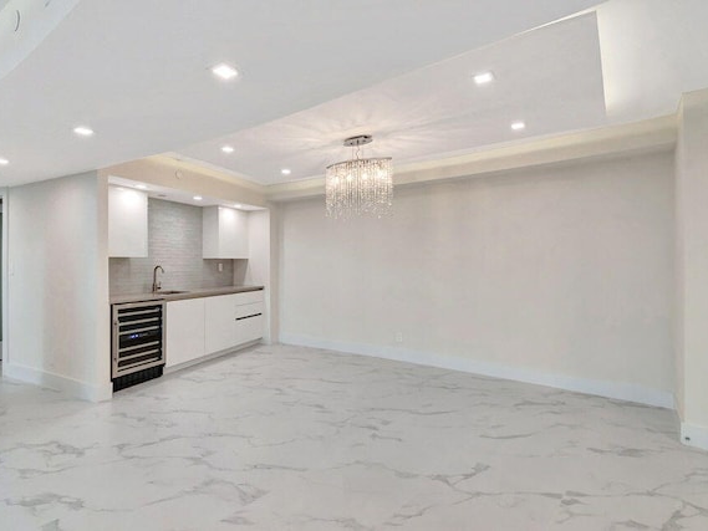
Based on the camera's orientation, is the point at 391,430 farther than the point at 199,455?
Yes

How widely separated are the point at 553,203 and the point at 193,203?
4.59 meters

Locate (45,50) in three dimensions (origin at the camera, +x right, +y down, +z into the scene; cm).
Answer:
(-128, -89, 155)

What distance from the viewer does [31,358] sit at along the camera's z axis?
4.11 metres

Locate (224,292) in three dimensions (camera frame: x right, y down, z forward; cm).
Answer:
(-181, 38, 526)

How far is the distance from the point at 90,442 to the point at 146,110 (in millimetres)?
2383

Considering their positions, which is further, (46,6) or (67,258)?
(67,258)

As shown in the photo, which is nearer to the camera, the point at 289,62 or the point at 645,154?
the point at 289,62

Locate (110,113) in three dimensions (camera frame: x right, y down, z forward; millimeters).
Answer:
(-1478, -918, 2262)

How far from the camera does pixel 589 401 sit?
3780mm

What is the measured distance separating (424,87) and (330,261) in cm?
357

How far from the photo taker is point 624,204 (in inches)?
151

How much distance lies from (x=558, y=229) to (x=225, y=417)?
3813 mm

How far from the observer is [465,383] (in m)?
4.28

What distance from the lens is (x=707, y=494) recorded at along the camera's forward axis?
88.8 inches

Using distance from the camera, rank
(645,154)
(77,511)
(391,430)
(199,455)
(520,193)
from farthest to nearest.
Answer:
(520,193) > (645,154) > (391,430) > (199,455) > (77,511)

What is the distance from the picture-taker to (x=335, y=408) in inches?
137

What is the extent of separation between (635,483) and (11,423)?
4556 mm

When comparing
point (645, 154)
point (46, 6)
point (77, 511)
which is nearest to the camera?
point (46, 6)

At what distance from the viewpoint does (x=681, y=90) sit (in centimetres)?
280

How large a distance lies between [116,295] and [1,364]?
190cm

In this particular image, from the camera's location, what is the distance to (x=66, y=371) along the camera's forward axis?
3822 millimetres

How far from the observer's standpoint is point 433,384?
4213 millimetres
